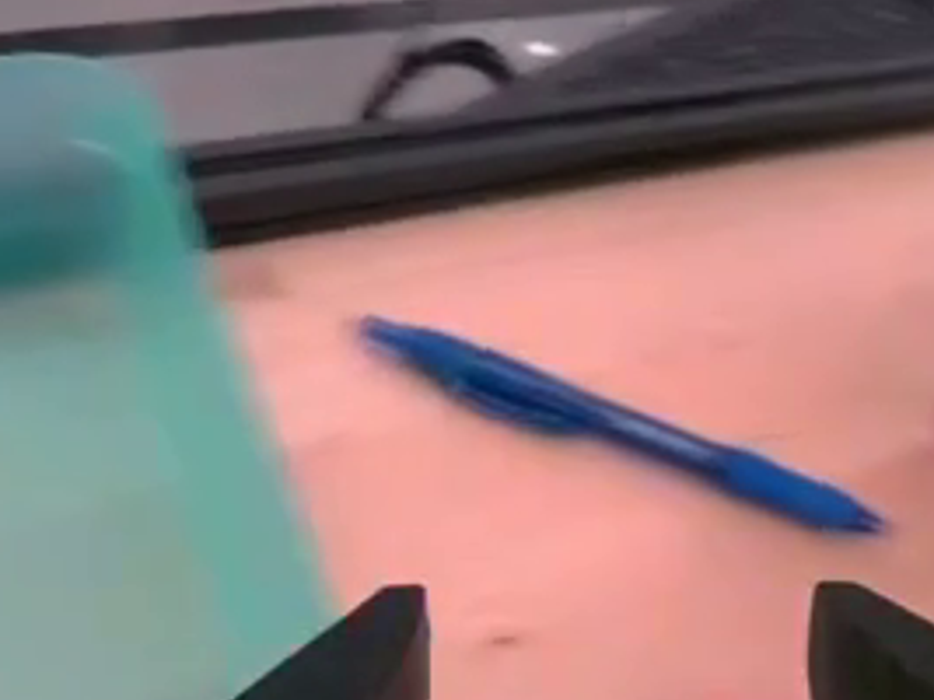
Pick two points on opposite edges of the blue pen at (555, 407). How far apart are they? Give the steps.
Real size ≈ 13.8 cm
Opposite edges: (365, 334), (874, 531)
Size in the image = √((874 - 365)² + (531 - 334)²) = 546 px
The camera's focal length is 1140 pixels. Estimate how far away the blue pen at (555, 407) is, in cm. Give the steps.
Distance = focal length · real size / size in the image = 1140 · 13.8 / 546 = 28.8 cm
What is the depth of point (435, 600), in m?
0.252
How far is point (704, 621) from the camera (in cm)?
26.6
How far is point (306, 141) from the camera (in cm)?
30.1
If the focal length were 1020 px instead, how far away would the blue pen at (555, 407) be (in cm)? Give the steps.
Distance = focal length · real size / size in the image = 1020 · 13.8 / 546 = 25.8 cm
